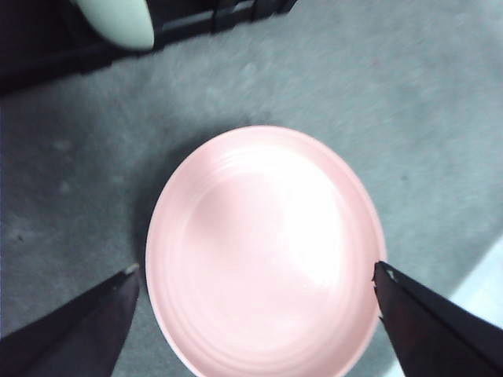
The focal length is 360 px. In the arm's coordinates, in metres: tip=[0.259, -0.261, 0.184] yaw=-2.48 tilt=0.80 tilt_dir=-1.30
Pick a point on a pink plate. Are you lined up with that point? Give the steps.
Pink plate: at (266, 239)
Spot straight below the gripper: (182, 301)
Gap right in the image ~ 0.066 m
Gap up in the image ~ 0.050 m
Image right, in the arm's axes = (cos(yaw), sin(yaw)) = (cos(-2.48), sin(-2.48)) = (-0.789, -0.614)
Image up, in the arm's axes = (-sin(yaw), cos(yaw)) = (0.614, -0.789)
Move = gap right * image right + gap up * image up = 0.066 * (-0.789, -0.614) + 0.050 * (0.614, -0.789) = (-0.021, -0.080) m
New position = tip + move = (0.259, -0.261) + (-0.021, -0.080) = (0.238, -0.341) m
Distance to move = sqrt((-0.021)**2 + (-0.080)**2) = 0.083 m
Lined up (within 0.02 m)? 0.083 >= 0.02, so no
